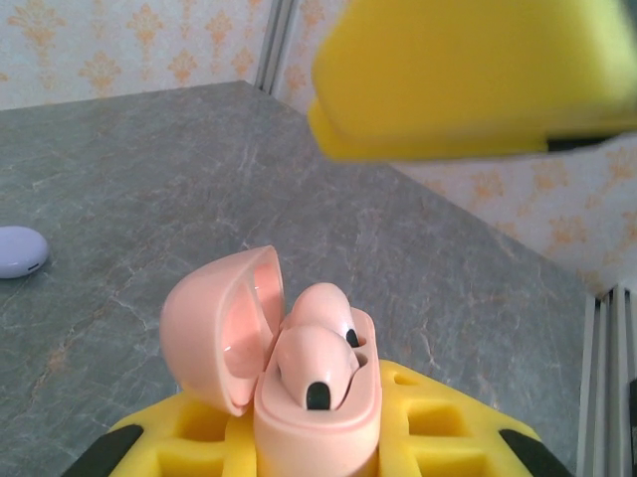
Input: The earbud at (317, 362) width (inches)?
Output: Around 0.5 inches
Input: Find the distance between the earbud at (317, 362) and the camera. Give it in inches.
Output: Around 2.2 inches
